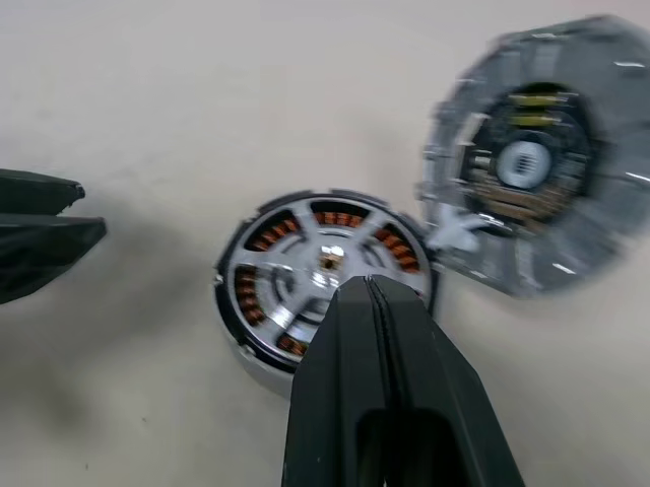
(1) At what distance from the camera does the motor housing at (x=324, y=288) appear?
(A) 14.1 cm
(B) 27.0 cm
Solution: A
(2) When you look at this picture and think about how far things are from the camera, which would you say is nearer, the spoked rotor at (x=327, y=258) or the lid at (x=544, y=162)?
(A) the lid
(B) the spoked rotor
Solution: A
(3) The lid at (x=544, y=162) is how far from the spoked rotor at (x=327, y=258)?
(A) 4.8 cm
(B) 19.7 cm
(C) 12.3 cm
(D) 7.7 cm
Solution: D
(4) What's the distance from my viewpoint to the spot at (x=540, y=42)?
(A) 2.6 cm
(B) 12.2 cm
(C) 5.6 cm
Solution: B
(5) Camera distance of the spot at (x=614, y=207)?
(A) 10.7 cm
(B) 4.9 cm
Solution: A
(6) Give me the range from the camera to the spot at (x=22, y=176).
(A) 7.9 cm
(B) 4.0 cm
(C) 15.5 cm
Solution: C
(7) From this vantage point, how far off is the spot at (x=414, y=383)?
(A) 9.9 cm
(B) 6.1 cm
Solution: B
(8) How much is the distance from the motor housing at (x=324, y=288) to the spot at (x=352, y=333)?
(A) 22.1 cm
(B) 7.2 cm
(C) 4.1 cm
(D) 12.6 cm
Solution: B
